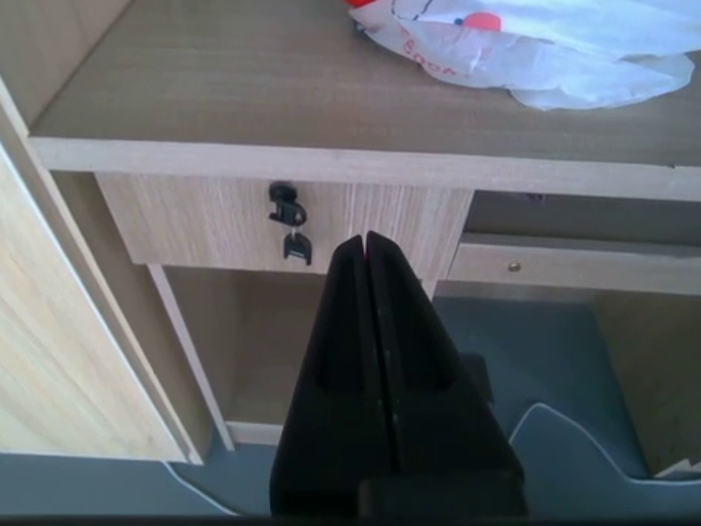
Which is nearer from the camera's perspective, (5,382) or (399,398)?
(399,398)

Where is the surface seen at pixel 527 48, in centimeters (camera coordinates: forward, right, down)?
(34.0, 12.2, -14.8)

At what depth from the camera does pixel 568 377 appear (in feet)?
3.503

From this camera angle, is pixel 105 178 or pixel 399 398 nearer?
pixel 399 398

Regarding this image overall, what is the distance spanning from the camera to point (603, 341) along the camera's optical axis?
3.699 feet

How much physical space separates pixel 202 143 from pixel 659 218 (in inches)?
15.37

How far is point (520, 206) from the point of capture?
44.1 centimetres

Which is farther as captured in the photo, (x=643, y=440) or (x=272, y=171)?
(x=643, y=440)

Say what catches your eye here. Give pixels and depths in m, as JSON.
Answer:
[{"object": "keyed drawer lock", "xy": [289, 214], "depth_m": 0.367}]

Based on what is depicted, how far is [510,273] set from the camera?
447 millimetres

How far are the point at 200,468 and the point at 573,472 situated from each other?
727mm

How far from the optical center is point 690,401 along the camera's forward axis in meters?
0.842

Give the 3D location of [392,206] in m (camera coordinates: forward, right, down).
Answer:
(0.381, 0.032, -0.044)

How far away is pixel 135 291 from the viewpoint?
0.502 metres

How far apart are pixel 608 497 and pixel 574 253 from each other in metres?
0.731

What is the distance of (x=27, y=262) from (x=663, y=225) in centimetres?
55.4

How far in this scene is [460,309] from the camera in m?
1.161

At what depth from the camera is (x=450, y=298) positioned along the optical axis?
1.179m
